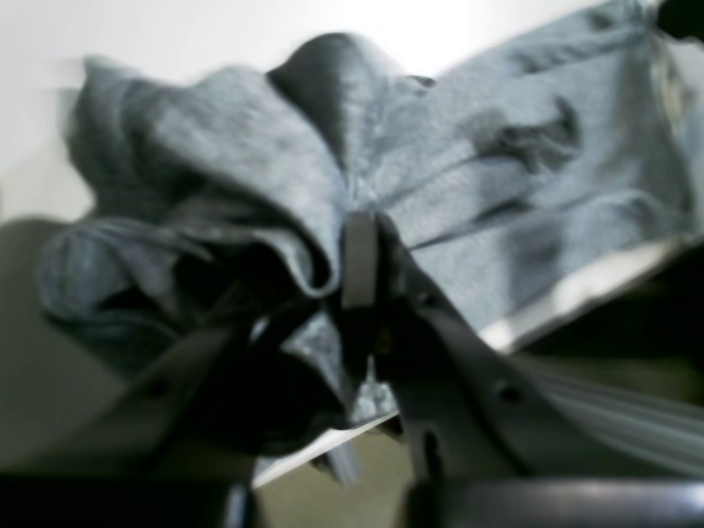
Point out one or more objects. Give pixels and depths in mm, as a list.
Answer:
- heathered charcoal-grey jersey T-shirt (490, 192): 302 mm

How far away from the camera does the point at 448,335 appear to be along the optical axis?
76 mm

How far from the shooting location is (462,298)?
270mm

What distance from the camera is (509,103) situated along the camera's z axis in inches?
12.16

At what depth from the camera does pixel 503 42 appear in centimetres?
31.6

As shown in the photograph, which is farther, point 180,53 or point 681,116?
point 681,116

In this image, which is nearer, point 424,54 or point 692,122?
point 424,54

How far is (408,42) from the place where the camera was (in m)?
0.275

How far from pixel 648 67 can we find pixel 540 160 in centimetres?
19.5

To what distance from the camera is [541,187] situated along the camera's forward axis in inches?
12.95

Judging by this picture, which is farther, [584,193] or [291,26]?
[584,193]

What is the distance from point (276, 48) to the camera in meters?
0.231

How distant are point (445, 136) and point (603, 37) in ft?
0.705

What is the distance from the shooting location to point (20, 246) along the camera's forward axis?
0.176 metres

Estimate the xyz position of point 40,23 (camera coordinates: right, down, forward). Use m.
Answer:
(-0.145, -0.112, 0.181)

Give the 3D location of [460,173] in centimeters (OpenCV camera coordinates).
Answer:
(7.7, -6.5, 28.8)

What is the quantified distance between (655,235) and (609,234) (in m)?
0.071

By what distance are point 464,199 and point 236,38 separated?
0.586 ft
